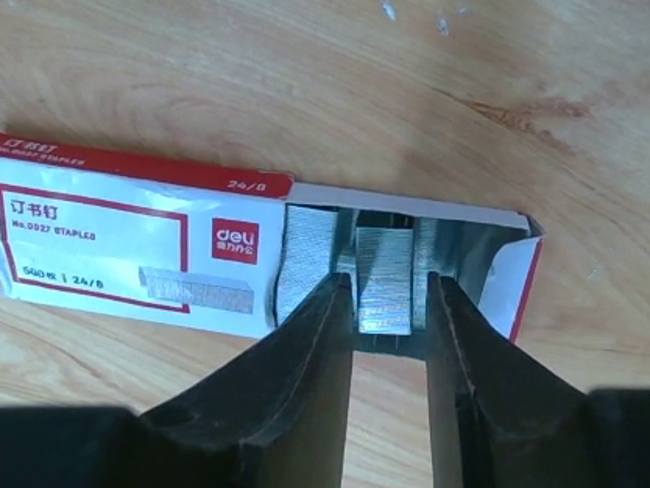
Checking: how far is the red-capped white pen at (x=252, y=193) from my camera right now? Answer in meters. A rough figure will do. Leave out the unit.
Not visible
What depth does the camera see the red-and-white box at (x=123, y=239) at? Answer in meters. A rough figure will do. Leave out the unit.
0.15
